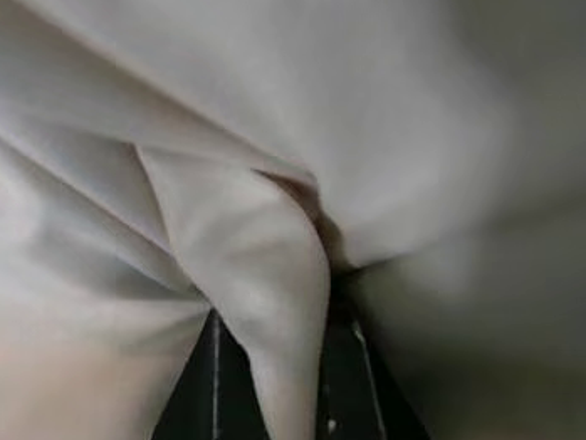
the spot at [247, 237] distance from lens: 3 in
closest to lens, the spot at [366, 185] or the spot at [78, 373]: the spot at [366, 185]
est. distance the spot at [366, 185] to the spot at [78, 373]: 2 in
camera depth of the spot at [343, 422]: 3 in
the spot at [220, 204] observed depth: 3 in
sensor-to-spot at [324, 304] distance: 3 in
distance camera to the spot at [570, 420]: 3 in
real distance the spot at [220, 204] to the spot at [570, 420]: 2 in
